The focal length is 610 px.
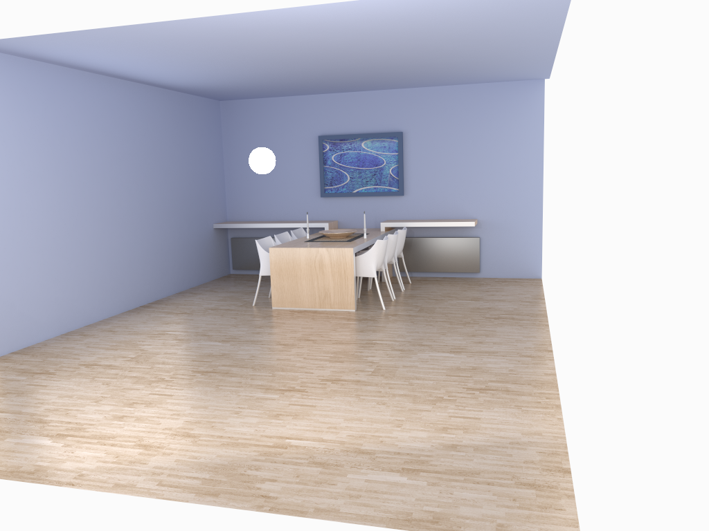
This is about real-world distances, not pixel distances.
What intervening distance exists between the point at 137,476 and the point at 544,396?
8.55 ft

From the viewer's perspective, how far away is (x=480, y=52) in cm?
619

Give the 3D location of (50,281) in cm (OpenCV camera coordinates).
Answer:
(-302, 16, 609)

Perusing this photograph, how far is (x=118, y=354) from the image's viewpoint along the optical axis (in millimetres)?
5475

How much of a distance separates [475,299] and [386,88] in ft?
10.8

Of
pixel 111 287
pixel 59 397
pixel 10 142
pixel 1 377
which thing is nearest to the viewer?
pixel 59 397

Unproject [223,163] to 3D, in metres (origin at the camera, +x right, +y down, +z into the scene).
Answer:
(-2.04, -1.59, 9.55)

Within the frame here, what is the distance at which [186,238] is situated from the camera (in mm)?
8538

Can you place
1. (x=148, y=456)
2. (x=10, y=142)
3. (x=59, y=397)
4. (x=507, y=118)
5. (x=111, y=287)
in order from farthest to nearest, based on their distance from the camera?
1. (x=507, y=118)
2. (x=111, y=287)
3. (x=10, y=142)
4. (x=59, y=397)
5. (x=148, y=456)

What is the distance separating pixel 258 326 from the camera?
6.32m

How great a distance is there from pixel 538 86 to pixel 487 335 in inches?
162

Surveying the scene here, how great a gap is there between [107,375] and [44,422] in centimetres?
94

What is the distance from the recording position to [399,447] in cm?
345

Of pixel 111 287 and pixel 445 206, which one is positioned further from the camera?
pixel 445 206

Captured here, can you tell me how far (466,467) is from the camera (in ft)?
10.5

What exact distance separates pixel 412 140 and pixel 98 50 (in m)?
4.50

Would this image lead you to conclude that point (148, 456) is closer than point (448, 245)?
Yes

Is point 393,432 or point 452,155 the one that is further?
point 452,155

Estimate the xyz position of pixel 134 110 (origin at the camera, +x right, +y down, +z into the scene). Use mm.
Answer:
(-2642, -1860, 7379)

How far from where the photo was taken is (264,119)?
9.29 metres

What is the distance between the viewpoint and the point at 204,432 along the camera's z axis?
374 centimetres

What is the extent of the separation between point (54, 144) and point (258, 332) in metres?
2.78

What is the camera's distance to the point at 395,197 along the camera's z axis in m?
8.94
